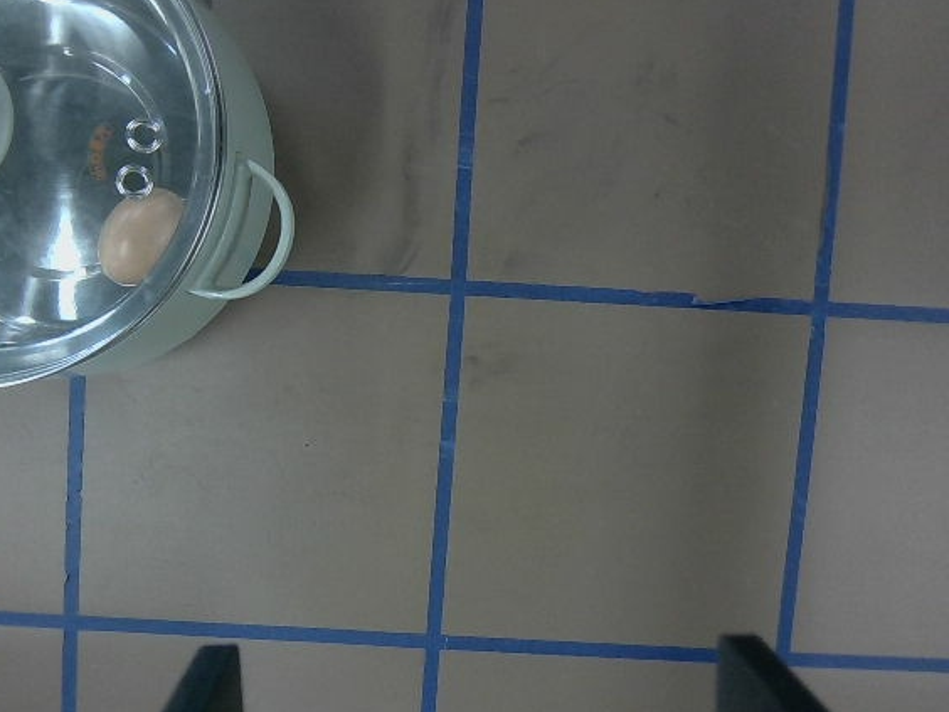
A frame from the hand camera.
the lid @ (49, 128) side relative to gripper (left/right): left
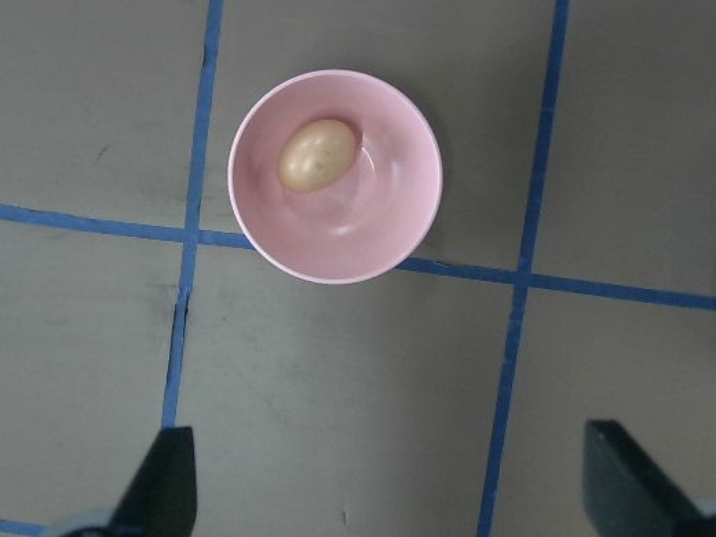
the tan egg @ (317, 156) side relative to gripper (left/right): left
